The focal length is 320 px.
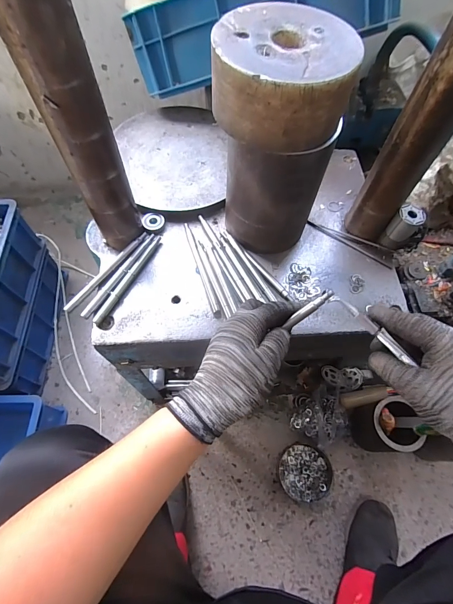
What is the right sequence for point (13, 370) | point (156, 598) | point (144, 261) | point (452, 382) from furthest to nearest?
point (13, 370) → point (144, 261) → point (156, 598) → point (452, 382)

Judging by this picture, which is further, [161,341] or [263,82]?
[161,341]

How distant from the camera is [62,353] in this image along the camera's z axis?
877 millimetres

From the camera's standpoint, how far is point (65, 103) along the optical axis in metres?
0.31

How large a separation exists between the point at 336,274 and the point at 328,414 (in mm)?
420

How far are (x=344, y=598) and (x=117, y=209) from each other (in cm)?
81.0

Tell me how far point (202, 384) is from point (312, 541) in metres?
0.64

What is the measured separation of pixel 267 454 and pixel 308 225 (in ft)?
1.83

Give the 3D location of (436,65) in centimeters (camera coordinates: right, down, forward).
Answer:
(20.7, -23.2, 31.5)

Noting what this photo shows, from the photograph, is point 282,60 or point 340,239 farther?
point 340,239

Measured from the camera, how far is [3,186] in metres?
1.11

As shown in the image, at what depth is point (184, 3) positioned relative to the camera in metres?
0.51

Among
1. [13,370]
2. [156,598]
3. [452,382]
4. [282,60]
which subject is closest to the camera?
[452,382]

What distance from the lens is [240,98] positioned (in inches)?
12.11

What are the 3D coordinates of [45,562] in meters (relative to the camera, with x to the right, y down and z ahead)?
(-0.137, 0.197, 0.237)

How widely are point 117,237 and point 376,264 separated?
404mm

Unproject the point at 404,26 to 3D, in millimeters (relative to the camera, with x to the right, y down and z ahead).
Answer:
(331, -510, 594)

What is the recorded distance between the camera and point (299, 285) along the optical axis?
1.571ft

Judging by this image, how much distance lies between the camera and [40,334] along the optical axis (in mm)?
829

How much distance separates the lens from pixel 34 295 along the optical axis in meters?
0.80

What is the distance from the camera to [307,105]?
299 millimetres

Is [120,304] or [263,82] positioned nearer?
[263,82]

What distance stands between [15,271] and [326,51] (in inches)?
29.28
